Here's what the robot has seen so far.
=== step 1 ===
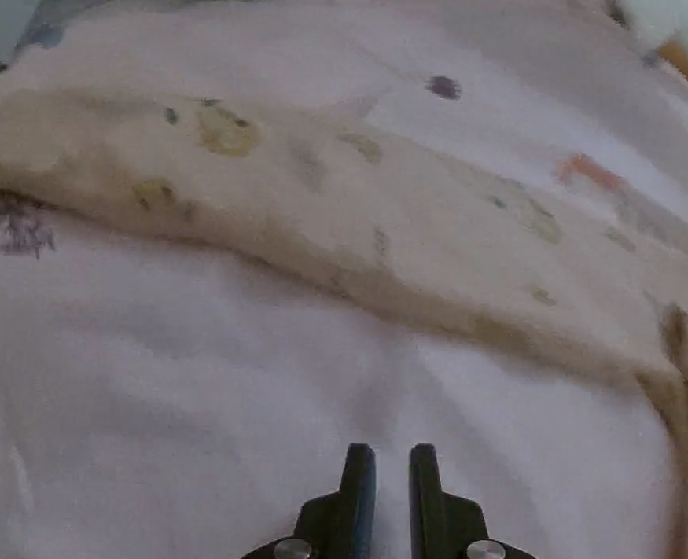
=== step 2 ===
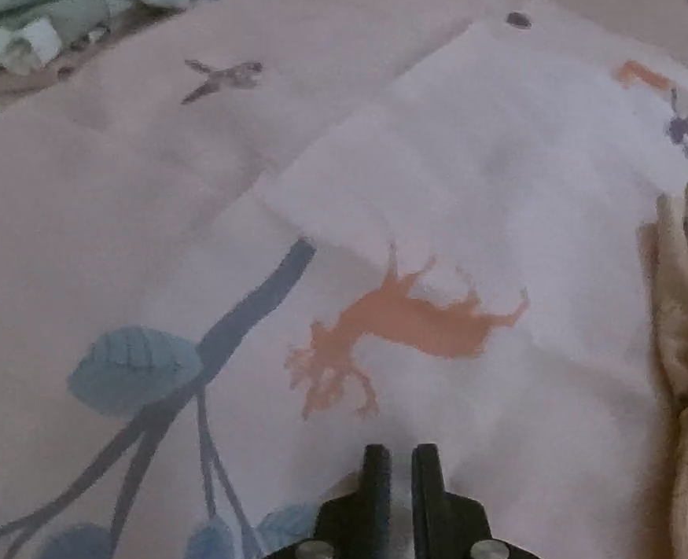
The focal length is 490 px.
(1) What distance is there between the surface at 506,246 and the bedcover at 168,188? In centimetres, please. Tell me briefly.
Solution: approx 13.3 cm
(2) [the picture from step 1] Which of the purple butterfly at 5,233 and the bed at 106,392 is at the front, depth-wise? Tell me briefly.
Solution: The bed.
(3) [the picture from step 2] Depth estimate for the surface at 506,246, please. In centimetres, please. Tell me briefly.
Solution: That's 18.0 cm.
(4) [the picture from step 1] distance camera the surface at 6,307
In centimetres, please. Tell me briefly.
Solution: About 13.1 cm from the camera.
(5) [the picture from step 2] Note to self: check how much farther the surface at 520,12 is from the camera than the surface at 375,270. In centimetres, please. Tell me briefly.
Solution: The surface at 520,12 is farther by 23.4 cm.
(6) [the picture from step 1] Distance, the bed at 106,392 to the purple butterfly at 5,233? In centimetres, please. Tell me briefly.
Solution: It's about 7.8 cm.
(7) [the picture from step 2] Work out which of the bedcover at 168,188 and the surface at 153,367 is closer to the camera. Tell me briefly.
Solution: The surface at 153,367, it seems.
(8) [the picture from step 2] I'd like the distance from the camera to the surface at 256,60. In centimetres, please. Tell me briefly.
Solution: I'd estimate 26.1 cm.
